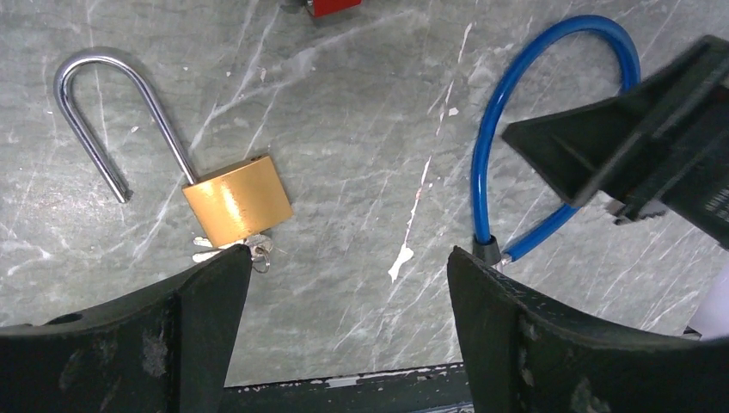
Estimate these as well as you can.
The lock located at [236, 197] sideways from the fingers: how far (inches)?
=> 2.9 in to the left.
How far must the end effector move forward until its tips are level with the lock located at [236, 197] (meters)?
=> About 0.070 m.
